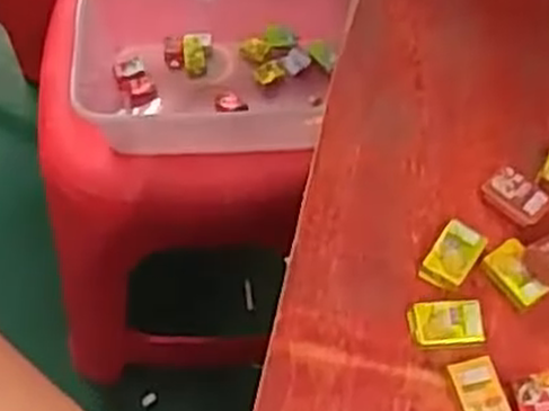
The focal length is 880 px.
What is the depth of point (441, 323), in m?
0.331
